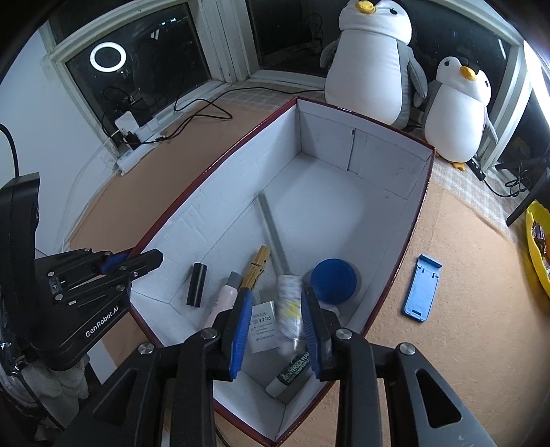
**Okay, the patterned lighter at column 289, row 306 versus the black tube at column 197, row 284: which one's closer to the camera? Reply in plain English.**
Closer: the patterned lighter

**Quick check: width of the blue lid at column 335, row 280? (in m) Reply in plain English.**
I'd estimate 0.051 meters.

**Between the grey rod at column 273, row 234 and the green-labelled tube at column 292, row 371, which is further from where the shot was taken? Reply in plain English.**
The grey rod lies farther out.

